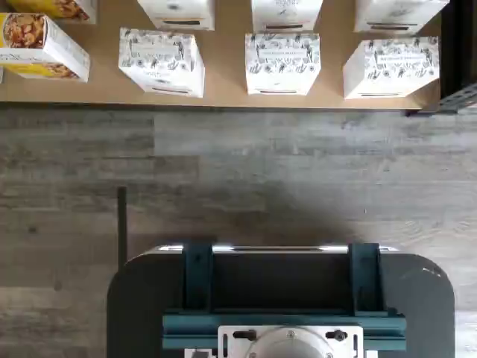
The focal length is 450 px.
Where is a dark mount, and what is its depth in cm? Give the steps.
Pixel: (283, 298)
Opposite edges: (106, 298), (453, 298)
Size in the image = 453 − 106 = 347 px
True size ≈ 49.8 cm
Depth = focal length × true size / size in the image = 450 × 49.8 / 347 = 64.6 cm
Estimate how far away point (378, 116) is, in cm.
97.8
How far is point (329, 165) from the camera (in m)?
0.98
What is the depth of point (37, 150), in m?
1.00
